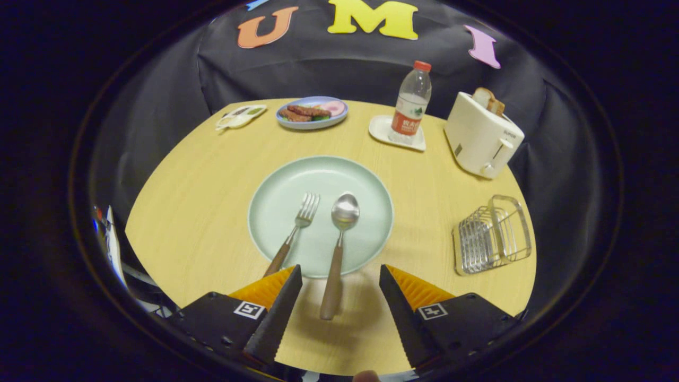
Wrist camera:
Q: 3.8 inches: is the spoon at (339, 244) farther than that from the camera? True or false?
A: true
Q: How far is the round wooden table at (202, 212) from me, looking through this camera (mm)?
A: 234 millimetres from the camera.
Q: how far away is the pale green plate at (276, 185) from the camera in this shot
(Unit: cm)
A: About 26.1 centimetres.
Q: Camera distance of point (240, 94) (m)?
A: Estimated at 0.598 metres.
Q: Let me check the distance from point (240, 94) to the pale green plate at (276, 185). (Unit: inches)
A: They're about 31.2 inches apart.
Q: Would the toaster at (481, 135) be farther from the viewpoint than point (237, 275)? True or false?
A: true
